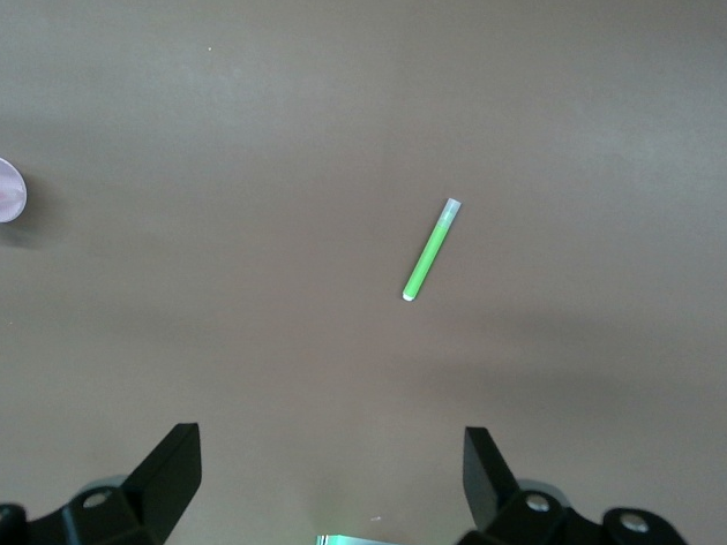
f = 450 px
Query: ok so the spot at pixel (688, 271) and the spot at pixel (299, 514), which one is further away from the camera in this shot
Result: the spot at pixel (299, 514)
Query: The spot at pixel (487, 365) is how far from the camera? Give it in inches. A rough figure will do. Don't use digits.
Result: twenty-two inches
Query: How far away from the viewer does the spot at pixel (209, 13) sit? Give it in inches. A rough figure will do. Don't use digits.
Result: twenty inches
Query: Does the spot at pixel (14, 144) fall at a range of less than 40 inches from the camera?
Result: yep
